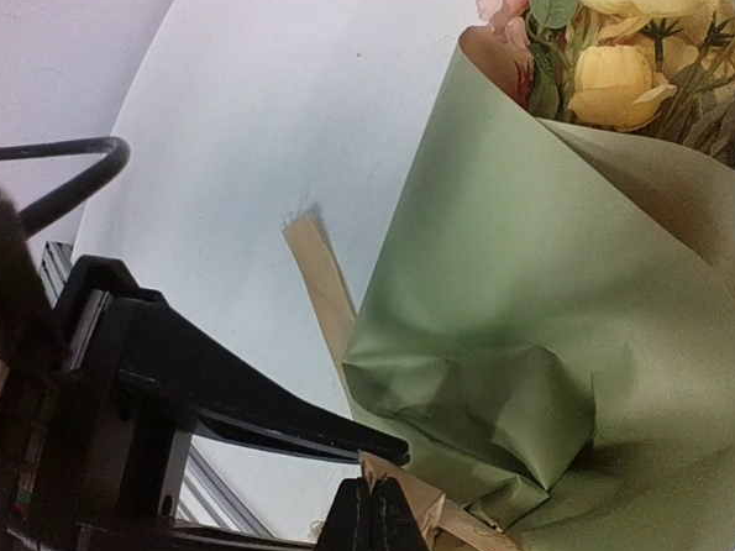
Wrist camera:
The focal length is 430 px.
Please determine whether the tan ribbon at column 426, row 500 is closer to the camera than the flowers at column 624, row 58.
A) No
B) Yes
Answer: B
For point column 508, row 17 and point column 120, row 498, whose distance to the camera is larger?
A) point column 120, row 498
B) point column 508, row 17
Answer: B
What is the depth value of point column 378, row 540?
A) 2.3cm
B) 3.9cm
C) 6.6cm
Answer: C
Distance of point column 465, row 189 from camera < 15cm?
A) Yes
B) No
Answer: A
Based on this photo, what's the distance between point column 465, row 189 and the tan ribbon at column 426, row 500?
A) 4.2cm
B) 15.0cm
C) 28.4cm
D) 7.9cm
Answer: D
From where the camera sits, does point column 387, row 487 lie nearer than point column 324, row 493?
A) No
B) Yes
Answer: B
